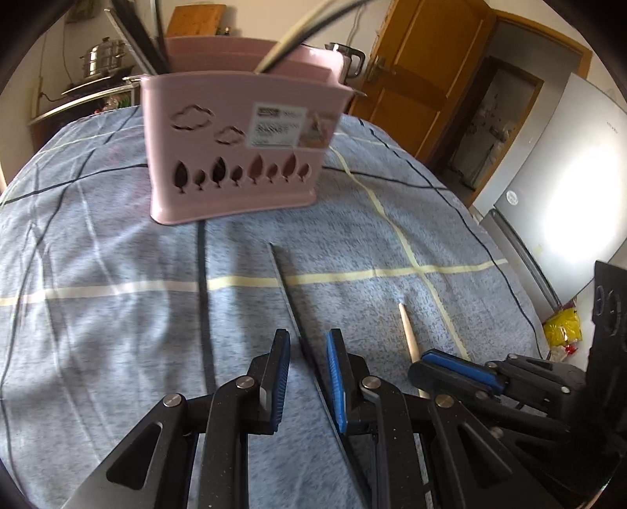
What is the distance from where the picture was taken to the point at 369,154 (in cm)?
33.9

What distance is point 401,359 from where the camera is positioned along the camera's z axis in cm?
13.9

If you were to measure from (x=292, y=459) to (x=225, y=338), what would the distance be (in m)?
0.072

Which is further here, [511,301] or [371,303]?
[511,301]

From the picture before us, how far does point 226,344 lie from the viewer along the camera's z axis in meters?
0.117

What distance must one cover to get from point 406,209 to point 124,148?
35.2cm

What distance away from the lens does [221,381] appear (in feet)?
0.344

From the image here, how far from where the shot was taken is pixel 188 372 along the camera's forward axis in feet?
0.334

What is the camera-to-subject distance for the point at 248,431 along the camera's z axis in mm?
66

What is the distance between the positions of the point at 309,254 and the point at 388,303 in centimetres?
6.6

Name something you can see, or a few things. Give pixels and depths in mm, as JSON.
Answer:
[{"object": "black chopstick", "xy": [299, 331], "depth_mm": 134}, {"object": "pink basket", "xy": [239, 145], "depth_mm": 140}]

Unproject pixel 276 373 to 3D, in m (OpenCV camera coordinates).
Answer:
(-0.013, 0.038, 0.085)

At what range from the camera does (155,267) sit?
12.9 cm

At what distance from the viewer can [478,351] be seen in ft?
0.514

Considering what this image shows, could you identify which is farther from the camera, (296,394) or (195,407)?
(296,394)

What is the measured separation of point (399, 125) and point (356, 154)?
1363 millimetres

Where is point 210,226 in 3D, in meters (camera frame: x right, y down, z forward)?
(-0.072, -0.034, 0.161)

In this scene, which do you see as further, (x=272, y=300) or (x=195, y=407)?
(x=272, y=300)
